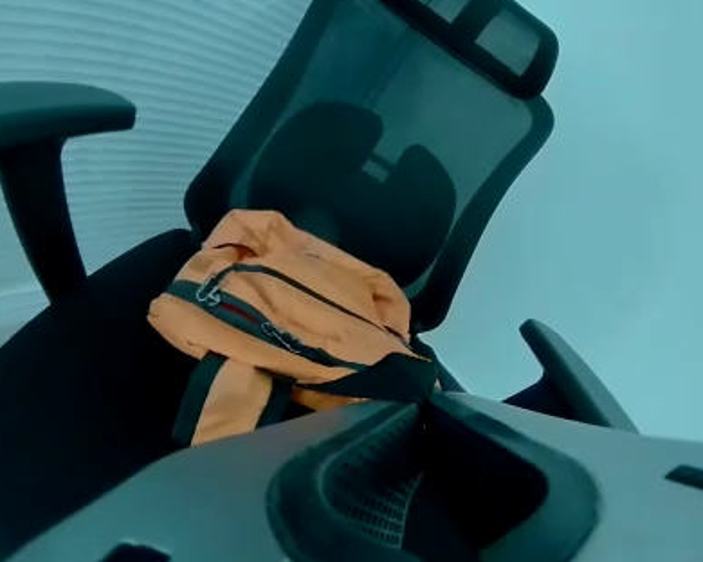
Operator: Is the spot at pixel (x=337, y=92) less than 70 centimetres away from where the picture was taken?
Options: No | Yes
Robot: Yes
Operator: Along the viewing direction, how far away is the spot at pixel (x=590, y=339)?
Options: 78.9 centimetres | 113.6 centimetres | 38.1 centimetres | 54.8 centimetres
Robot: 54.8 centimetres
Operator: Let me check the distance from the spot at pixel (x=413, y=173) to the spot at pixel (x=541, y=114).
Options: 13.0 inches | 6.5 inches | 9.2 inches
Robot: 13.0 inches
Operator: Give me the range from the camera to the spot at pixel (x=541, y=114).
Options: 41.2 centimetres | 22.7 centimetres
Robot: 41.2 centimetres
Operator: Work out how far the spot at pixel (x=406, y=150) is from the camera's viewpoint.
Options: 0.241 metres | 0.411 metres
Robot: 0.411 metres
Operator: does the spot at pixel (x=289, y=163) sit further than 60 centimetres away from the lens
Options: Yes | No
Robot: No
